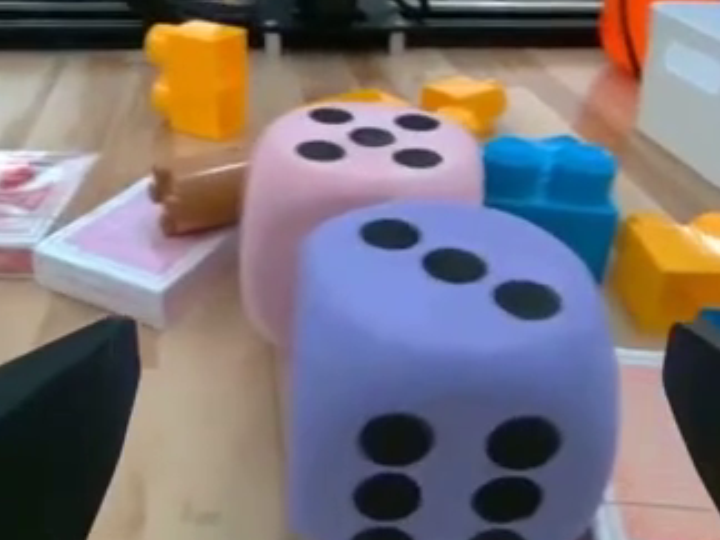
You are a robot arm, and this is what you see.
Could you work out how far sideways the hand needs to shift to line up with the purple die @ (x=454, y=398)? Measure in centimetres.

1.5 cm to the right

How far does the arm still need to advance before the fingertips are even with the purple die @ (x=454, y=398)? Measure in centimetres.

4.0 cm

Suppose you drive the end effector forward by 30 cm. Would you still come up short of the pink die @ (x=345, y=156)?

No

